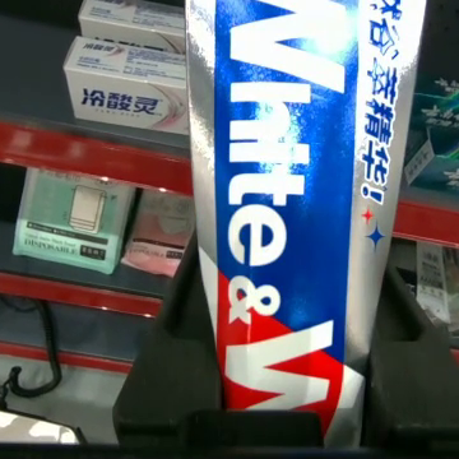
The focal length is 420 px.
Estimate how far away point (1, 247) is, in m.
0.74
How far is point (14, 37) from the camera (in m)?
0.42
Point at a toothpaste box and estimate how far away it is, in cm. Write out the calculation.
Location: (124, 78)
Endpoints: (121, 124), (134, 47)
Span in the image = √((134 - 121)² + (124 - 47)²) = 78 px
Real span ≈ 6.7 cm
Distance = focal length · real span / span in the image = 420 · 6.7 / 78 = 36.1 cm
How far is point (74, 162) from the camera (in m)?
0.39
